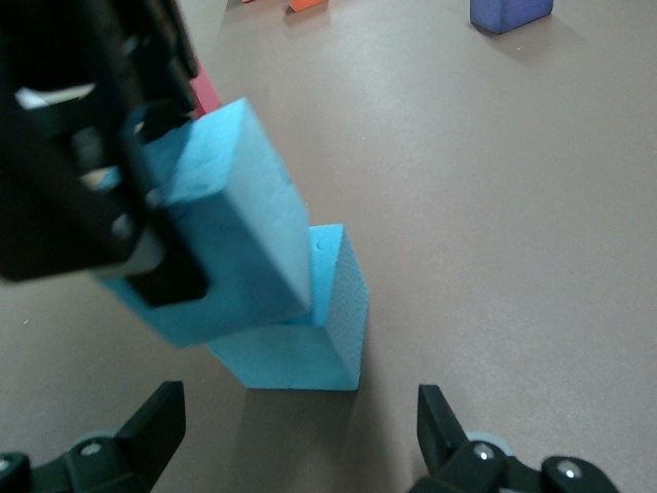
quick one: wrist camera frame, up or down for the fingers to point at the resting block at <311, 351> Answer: Up
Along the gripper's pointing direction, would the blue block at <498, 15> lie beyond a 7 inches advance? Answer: Yep
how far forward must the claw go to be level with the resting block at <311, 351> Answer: 0.4 inches
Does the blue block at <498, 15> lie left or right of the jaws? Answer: Right
